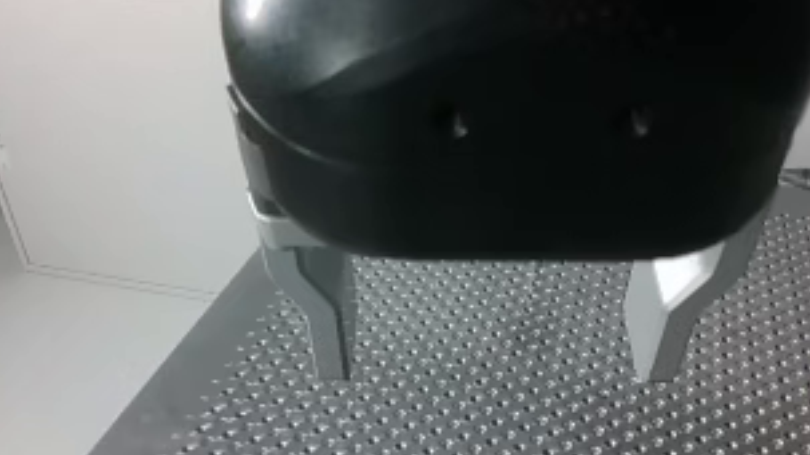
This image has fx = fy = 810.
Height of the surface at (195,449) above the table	0 mm
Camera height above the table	404 mm
